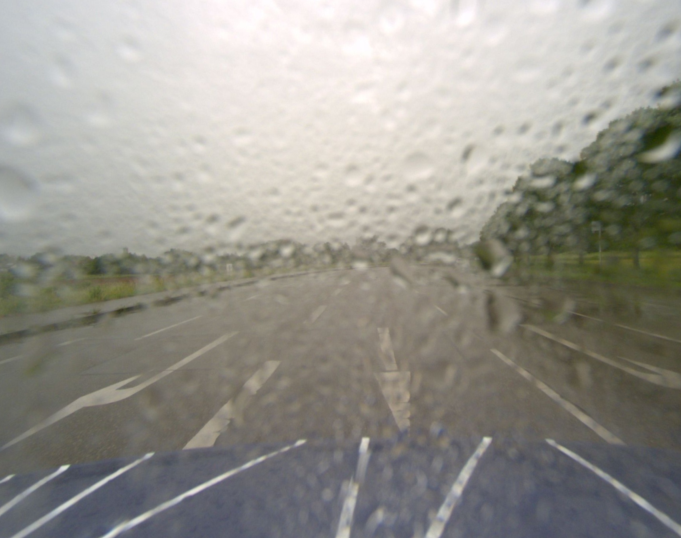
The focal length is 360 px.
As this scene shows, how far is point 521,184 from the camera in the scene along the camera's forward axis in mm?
42305

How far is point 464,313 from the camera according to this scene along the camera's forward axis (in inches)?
392

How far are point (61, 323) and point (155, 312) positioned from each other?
2815 mm

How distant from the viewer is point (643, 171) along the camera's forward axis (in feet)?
57.6

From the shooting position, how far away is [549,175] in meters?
39.2

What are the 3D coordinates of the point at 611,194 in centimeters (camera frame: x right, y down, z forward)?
(1760, -484, 2186)

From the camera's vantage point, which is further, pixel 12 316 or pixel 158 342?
pixel 12 316

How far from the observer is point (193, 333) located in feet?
28.8

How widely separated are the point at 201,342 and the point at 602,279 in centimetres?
1940

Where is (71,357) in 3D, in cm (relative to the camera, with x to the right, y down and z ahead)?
(-498, 165, 721)

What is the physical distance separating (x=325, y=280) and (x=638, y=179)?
20.8 meters

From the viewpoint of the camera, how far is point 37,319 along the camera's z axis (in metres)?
11.2

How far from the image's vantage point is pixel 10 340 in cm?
879

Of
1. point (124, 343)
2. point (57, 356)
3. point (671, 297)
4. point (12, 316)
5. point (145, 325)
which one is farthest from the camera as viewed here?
point (671, 297)

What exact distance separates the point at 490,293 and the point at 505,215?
42.4 m

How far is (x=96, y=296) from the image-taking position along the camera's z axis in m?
14.7

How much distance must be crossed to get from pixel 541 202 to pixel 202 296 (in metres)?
31.9

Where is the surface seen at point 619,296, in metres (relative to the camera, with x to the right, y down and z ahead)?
(13.78, 1.35, 16.73)

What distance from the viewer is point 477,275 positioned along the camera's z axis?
2997cm

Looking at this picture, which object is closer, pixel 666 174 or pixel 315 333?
pixel 315 333

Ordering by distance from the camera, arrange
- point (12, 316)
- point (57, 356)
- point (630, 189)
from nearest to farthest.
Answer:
point (57, 356)
point (12, 316)
point (630, 189)

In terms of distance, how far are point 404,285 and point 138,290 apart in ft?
44.7

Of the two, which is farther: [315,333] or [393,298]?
[393,298]
